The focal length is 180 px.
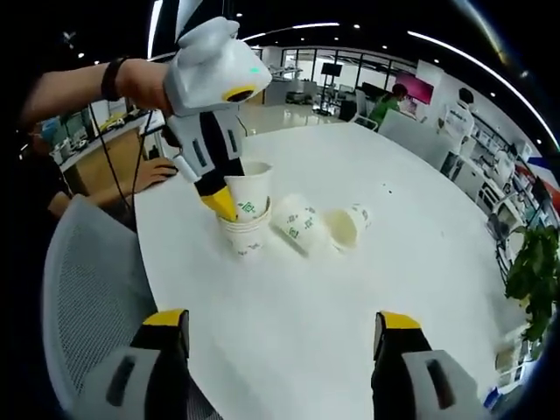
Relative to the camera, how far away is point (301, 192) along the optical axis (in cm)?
40.9

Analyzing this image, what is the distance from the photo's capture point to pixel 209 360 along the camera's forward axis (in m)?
0.170

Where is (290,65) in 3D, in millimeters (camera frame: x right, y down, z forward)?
(268, -4627, 3916)

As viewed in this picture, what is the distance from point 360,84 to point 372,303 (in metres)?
5.640

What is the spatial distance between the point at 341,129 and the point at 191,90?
88.9 centimetres

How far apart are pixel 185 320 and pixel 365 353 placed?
0.772 feet

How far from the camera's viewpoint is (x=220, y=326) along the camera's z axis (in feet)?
0.675

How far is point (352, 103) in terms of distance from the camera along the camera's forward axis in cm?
294.8

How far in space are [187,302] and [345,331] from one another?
0.228 m

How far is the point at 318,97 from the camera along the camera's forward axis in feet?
13.499

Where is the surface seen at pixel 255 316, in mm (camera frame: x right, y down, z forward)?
(-34, 127, 222)

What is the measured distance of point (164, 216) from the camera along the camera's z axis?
33.1 cm

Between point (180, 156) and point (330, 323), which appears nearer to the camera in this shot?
point (180, 156)

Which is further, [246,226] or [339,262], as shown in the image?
[339,262]

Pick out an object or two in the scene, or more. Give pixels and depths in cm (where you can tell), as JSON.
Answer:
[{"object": "grey mesh chair", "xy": [83, 288]}, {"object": "gripped cup", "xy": [248, 191], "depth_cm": 19.5}, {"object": "white tabletop", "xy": [394, 262], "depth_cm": 29.3}]

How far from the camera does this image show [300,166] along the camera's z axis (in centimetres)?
49.3

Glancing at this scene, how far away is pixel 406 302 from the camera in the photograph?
0.238 metres

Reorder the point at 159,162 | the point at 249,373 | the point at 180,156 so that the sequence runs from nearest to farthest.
the point at 180,156, the point at 249,373, the point at 159,162
